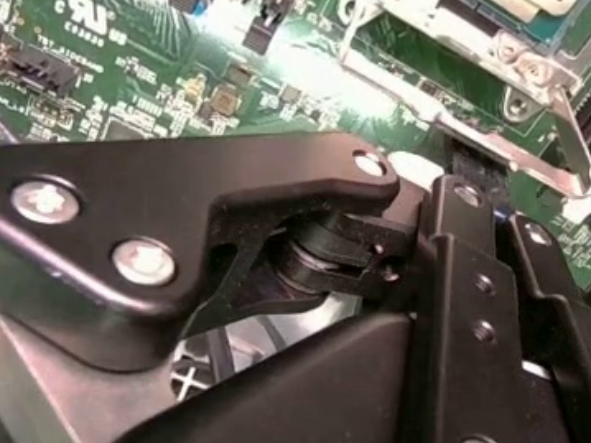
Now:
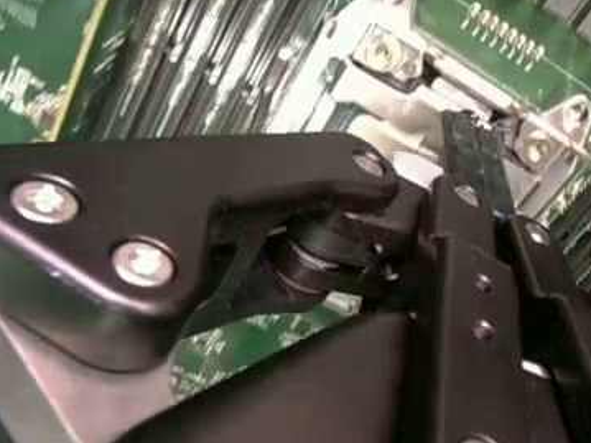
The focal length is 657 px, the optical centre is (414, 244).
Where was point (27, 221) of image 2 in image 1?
on the gripper
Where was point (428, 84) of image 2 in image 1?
out of view
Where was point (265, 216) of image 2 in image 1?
on the gripper
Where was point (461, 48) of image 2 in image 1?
out of view
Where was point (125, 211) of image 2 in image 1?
on the gripper
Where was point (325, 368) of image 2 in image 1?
on the gripper
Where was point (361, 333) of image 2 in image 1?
on the gripper
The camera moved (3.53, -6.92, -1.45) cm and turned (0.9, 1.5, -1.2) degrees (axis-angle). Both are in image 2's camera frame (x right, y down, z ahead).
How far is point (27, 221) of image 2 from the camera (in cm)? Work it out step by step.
In image 1: it moves with the camera, so can't triangulate
Depth ≈ 6.8 cm
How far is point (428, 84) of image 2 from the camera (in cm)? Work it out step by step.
In image 1: out of view, so can't triangulate
Depth ≈ 16.1 cm
